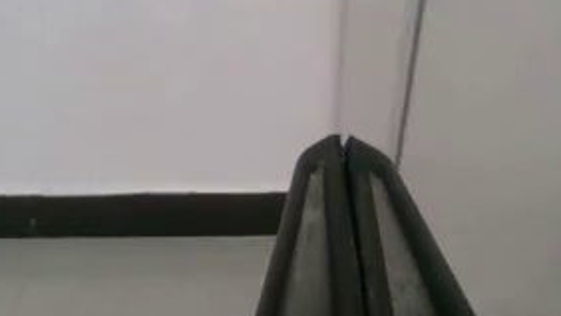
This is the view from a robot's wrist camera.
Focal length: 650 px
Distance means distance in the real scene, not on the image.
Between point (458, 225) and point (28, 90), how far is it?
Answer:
Approximately 39.4 centimeters.
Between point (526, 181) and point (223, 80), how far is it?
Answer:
Approximately 28.9 centimeters.
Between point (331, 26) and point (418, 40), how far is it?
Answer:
Approximately 22.8 centimeters.
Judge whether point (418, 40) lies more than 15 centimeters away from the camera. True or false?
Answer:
True.
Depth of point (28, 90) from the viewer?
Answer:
Approximately 58.7 centimeters.
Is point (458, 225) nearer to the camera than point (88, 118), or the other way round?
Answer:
Point (458, 225).
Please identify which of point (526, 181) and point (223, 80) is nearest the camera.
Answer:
Point (526, 181).
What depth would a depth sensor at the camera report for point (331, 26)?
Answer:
Approximately 56.8 centimeters.
